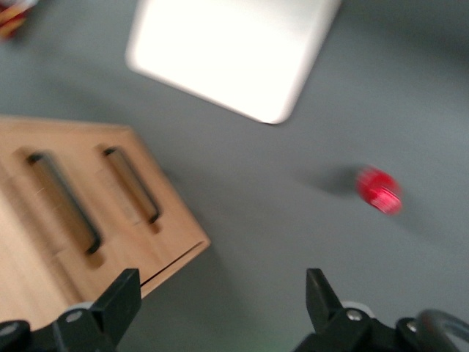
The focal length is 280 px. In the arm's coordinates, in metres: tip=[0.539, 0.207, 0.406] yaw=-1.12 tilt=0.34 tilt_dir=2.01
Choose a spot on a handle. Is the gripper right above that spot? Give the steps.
Handle: at (49, 175)
Going straight down, the gripper lands at: (307, 177)
Gap right in the image ≈ -0.322 m
Gap up in the image ≈ 0.029 m
Image right, in the arm's axes = (cos(yaw), sin(yaw)) = (cos(-1.12), sin(-1.12)) = (0.436, -0.900)
Image up, in the arm's axes = (-sin(yaw), cos(yaw)) = (0.900, 0.436)
Move = gap right * image right + gap up * image up = -0.322 * (0.436, -0.900) + 0.029 * (0.900, 0.436) = (-0.114, 0.302) m
New position = tip + move = (0.539, 0.207) + (-0.114, 0.302) = (0.425, 0.509) m
Length of the move = sqrt((-0.114)^2 + 0.302^2) = 0.323 m
Lined up (within 0.02 m)? 0.323 >= 0.02, so no
